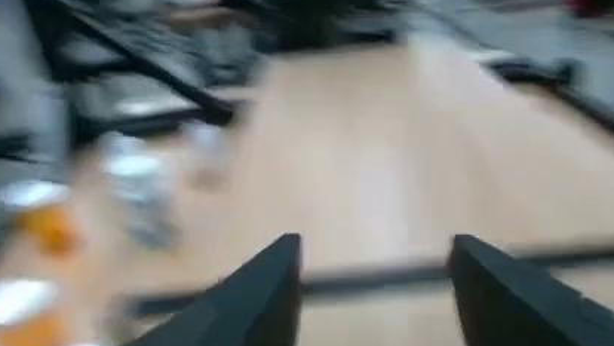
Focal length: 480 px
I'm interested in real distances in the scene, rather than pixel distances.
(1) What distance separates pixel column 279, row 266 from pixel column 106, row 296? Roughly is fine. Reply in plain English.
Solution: About 40 centimetres, straight-line.
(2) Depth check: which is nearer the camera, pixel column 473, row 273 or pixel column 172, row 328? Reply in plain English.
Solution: Closer: pixel column 172, row 328
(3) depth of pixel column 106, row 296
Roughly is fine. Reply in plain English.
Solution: Depth: 44 centimetres.
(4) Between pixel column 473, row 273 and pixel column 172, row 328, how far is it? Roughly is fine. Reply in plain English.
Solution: Somewhere around 6 centimetres.
